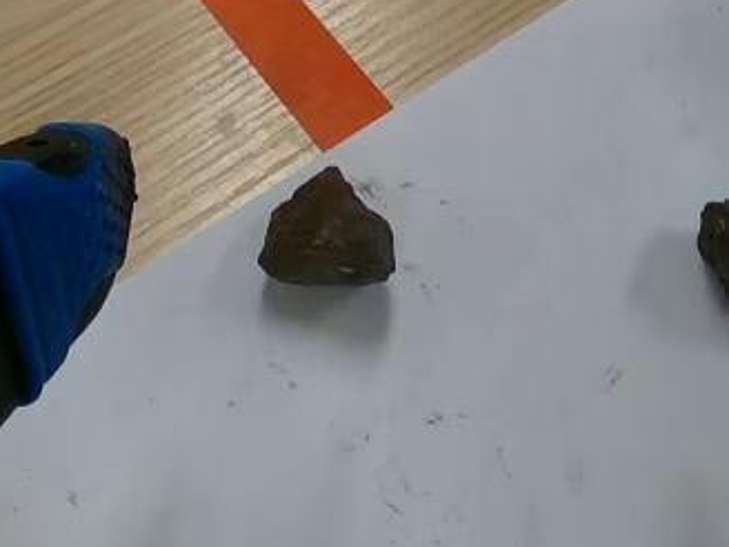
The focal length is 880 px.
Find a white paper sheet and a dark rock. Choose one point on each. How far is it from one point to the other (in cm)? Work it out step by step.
White paper sheet: pixel (518, 461), depth ≈ 16.4 cm
Dark rock: pixel (327, 239), depth ≈ 16.3 cm
Gap in the image plane ≈ 5.5 cm
Depth gap = 16.4 - 16.3 = 0.1 cm
Straight-line distance = √(gap in the image plane² + depth gap²) = √(5.5² + 0.1²) = 5.5 cm
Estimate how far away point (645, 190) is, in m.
0.193
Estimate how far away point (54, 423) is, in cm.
16.0
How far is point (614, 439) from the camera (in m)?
0.168
